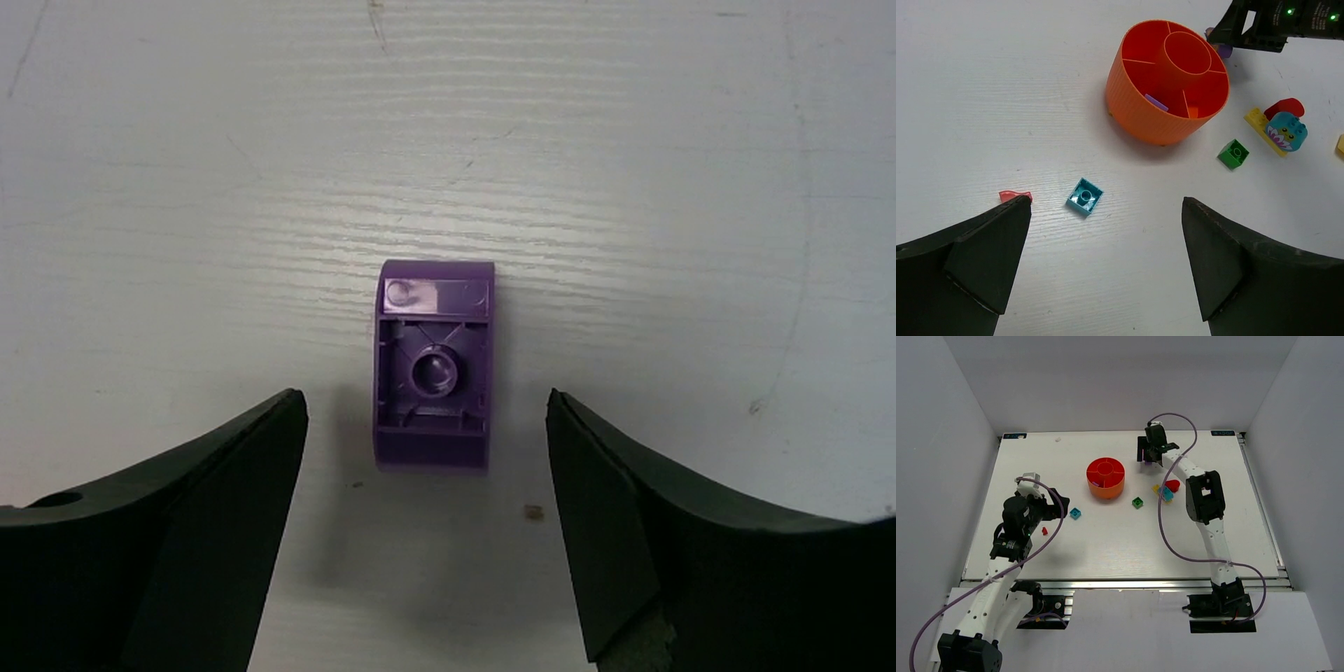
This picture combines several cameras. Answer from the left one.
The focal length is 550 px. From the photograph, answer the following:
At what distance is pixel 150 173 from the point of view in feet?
0.554

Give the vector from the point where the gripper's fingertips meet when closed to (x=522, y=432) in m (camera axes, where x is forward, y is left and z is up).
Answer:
(0.018, -0.029, -0.011)

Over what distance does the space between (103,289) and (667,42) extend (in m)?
0.187

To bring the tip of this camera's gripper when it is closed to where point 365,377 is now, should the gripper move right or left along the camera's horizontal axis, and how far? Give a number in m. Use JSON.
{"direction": "left", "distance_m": 0.019}

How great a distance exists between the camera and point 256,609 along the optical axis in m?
0.115

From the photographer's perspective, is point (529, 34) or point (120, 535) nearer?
point (120, 535)

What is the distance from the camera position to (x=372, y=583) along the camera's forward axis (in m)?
0.174

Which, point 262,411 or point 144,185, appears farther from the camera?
point 144,185

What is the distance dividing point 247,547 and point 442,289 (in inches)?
3.02

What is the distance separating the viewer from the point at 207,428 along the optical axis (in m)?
0.173

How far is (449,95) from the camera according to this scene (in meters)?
0.162

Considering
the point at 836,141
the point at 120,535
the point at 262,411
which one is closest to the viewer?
the point at 120,535

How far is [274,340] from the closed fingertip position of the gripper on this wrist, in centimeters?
5.5

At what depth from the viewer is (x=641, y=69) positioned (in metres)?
0.158

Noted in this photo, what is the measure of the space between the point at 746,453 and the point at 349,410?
0.121 m

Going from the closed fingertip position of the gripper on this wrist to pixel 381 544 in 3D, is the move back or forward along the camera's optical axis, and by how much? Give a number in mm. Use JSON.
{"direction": "forward", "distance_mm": 23}

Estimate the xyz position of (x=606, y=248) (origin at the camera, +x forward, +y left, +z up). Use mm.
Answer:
(162, -47, 28)

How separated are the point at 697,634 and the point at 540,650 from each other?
0.122 meters

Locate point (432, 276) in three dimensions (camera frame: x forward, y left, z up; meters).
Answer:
(0.147, 0.004, 0.018)

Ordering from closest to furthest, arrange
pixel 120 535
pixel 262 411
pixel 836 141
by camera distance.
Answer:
pixel 120 535, pixel 262 411, pixel 836 141

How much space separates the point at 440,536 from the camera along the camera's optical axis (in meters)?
0.171

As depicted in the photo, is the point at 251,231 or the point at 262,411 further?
the point at 251,231

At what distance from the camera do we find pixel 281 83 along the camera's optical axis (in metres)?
0.164

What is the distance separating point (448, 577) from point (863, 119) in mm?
182

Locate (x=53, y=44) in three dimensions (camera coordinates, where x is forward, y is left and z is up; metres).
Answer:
(0.168, 0.122, 0.093)

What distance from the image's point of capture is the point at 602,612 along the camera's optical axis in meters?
0.099

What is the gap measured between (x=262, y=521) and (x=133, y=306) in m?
0.096
